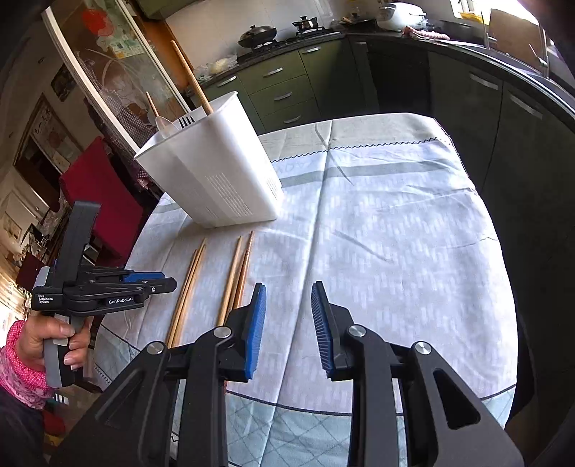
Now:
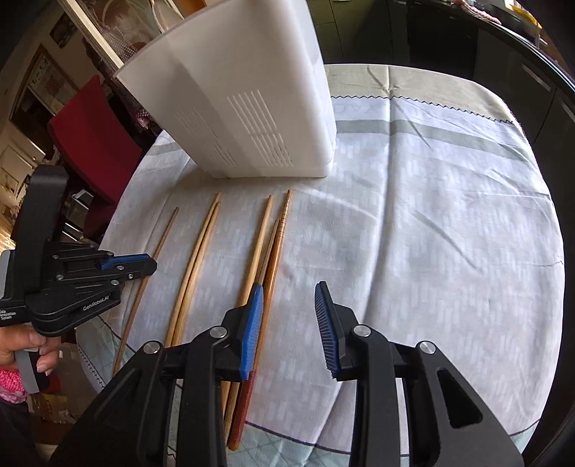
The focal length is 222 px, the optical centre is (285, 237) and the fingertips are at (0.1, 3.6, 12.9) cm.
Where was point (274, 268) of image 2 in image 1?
[243, 281]
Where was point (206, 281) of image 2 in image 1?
[200, 296]
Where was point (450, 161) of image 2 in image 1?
[367, 189]
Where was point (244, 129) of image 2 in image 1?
[218, 195]
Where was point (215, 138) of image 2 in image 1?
[203, 202]
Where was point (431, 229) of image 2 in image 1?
[346, 240]
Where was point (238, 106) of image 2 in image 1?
[213, 182]
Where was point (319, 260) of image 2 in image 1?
[271, 272]
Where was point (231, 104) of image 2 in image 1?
[208, 180]
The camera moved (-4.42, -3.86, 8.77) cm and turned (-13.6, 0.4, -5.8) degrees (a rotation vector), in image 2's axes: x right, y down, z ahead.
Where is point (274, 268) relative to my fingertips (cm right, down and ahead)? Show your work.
In image 1: (243, 281)
Lens distortion: small
Without the rotation = (243, 281) rotated by (13.6, -0.4, 5.8) degrees = (241, 223)
Shift in y = 223 - 268 = -45 px
Pixels from centre = 223 - 237 = -14 px
Depth = (focal length * move down - pixels from centre * move ahead) / shift = (222 * (-3.86) - (-14) * 8.77) / (-45) = (-856.92 - (-122.78)) / (-45) = -734.14 / (-45) = 16.3 cm
Right of the camera = (x - centre x) * depth / focal length = (274 - 285) * 16.3 / 222 = -0.8 cm
Down from the camera = (y - centre y) * depth / focal length = (268 - 237) * 16.3 / 222 = 2.3 cm
Offset = (right, down, depth) - fingertips = (-0.8, 2.3, 16.3) - (0.1, 3.6, 12.9) = (-0.9, -1.3, 3.4) cm
Would the fingertips close on that exact spot? no
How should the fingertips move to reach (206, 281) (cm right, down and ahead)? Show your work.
In image 1: (200, 296)
Lens distortion: small
Without the rotation = (200, 296) rotated by (13.6, -0.4, 5.8) degrees = (198, 234)
Shift in y = 234 - 281 = -47 px
Pixels from centre = 234 - 237 = -3 px
Depth = (focal length * move down - pixels from centre * move ahead) / shift = (222 * (-3.86) - (-3) * 8.77) / (-47) = (-856.92 - (-26.31)) / (-47) = -830.61 / (-47) = 17.7 cm
Right of the camera ≈ -6.7 cm
Down from the camera ≈ 3.8 cm
Offset = (right, down, depth) - fingertips = (-6.7, 3.8, 17.7) - (0.1, 3.6, 12.9) = (-6.8, 0.2, 4.8) cm
Would the fingertips close on that exact spot? no
